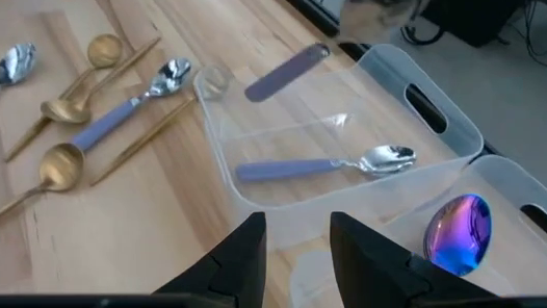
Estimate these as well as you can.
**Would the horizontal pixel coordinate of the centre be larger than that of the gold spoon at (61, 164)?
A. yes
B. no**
A

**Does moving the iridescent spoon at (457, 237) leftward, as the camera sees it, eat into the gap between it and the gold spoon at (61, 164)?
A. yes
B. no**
A

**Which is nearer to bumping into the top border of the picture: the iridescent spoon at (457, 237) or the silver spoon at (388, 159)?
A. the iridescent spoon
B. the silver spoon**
B

